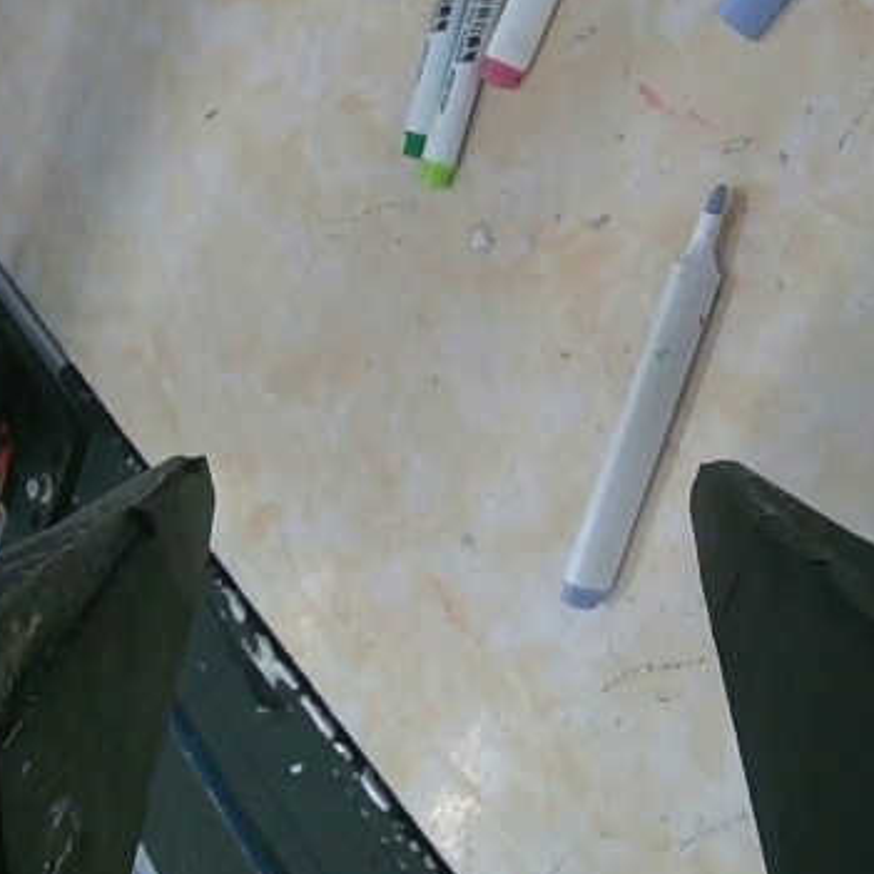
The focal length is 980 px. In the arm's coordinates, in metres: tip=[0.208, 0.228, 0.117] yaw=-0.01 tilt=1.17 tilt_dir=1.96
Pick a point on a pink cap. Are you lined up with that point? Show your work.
Pink cap: at (499, 73)
Where the gripper would land, going straight down: (768, 479)
Error right in the picture ≈ -0.072 m
Error up in the picture ≈ 0.117 m
Picture right, in the arm's axes = (cos(yaw), sin(yaw)) = (cos(-0.01), sin(-0.01)) = (1.000, -0.010)
Picture up, in the arm's axes = (-sin(yaw), cos(yaw)) = (0.010, 1.000)
Move = error right × picture right + error up × picture up = -0.072 × (1.000, -0.010) + 0.117 × (0.010, 1.000) = (-0.071, 0.118) m
Goal = tip + move = (0.208, 0.228) + (-0.071, 0.118) = (0.137, 0.346) m
Length of the move = √((-0.071)² + 0.118²) = 0.138 m
Lined up (within 0.02 m)? 0.138 ≥ 0.02, so no
